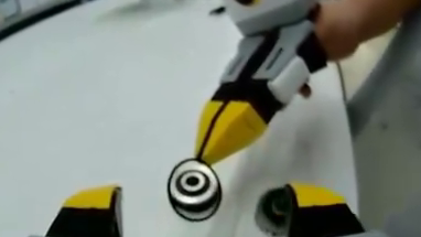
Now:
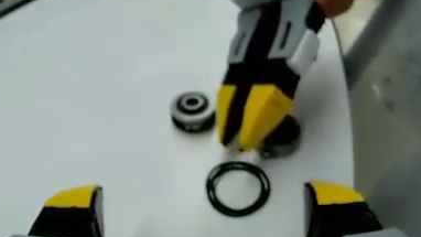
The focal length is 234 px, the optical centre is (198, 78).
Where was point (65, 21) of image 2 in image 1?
[55, 59]
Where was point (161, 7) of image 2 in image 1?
[154, 46]
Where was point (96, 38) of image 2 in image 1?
[86, 84]
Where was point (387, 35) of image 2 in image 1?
[393, 83]
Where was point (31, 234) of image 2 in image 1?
on the gripper
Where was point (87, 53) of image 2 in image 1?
[77, 104]
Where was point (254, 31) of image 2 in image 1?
moved
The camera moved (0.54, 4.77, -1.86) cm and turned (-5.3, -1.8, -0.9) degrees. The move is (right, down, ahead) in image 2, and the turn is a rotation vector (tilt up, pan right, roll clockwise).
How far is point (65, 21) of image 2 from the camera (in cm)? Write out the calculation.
In image 1: (55, 59)
Lens distortion: too large to triangulate
Depth by eye ≈ 52.1 cm
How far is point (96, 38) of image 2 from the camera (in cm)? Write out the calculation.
In image 1: (86, 84)
Lens distortion: too large to triangulate
Depth by eye ≈ 40.7 cm
